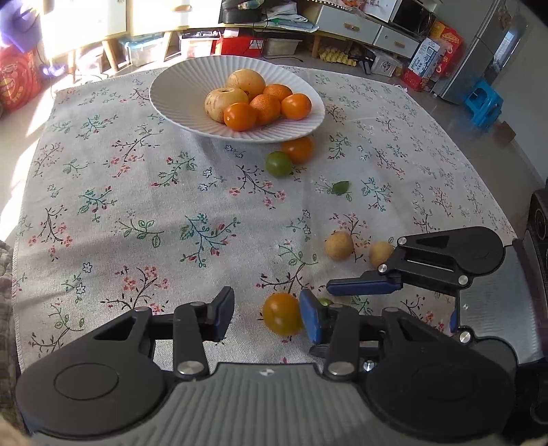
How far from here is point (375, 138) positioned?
0.341m

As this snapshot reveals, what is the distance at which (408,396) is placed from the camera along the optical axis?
4.2 cm

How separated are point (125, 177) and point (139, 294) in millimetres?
114

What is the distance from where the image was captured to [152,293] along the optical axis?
17.1 cm

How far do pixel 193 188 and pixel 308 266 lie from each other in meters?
0.123

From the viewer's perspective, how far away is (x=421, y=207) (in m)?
0.285

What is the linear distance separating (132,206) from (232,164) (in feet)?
0.350

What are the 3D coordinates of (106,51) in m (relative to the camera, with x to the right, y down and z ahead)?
(-0.696, -0.793, 0.725)

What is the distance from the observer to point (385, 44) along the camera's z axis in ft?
3.903

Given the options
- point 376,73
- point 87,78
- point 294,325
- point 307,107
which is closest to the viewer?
point 294,325

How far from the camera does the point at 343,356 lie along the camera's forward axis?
0.064 meters

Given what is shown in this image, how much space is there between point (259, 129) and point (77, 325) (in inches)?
9.90

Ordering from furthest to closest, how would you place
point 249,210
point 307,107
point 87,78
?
point 87,78 → point 307,107 → point 249,210

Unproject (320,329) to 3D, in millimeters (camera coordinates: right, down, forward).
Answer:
(23, 40, 101)

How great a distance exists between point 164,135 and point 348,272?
0.764ft

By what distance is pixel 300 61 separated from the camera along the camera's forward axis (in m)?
1.159

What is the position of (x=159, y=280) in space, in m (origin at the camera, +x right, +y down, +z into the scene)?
(-0.080, 0.034, 0.178)

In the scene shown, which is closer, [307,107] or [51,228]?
[51,228]

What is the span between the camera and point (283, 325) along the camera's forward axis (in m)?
0.168

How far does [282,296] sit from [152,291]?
3.74 inches

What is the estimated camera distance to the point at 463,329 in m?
0.109

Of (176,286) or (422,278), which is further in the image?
(176,286)

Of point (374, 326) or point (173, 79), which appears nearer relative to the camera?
point (374, 326)
